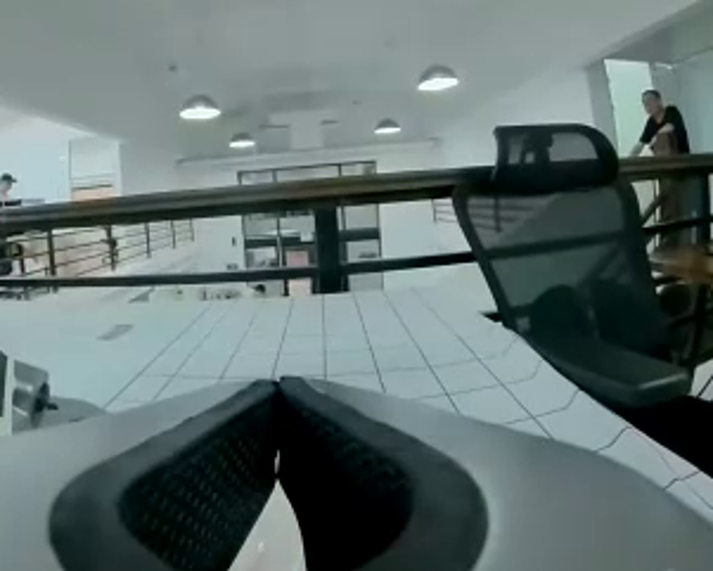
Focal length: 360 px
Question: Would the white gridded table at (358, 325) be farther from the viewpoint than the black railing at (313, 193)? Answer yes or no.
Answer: No

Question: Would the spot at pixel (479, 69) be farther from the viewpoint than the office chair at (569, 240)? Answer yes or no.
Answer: Yes

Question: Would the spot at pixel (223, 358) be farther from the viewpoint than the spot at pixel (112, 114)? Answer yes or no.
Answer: No

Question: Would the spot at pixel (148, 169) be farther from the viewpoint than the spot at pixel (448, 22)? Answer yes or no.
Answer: Yes

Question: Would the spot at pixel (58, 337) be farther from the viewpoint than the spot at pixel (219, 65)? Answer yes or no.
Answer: No

